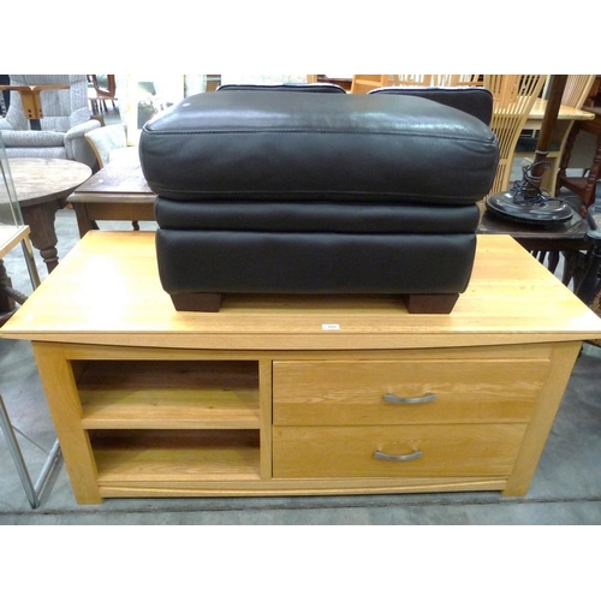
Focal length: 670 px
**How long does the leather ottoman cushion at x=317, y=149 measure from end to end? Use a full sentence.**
The span of the leather ottoman cushion at x=317, y=149 along its longest direction is 0.66 m.

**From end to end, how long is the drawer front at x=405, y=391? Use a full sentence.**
From one end to the other, the drawer front at x=405, y=391 is roughly 0.58 m.

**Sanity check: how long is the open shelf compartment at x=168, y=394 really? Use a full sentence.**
At its longest, the open shelf compartment at x=168, y=394 measures roughly 0.41 m.

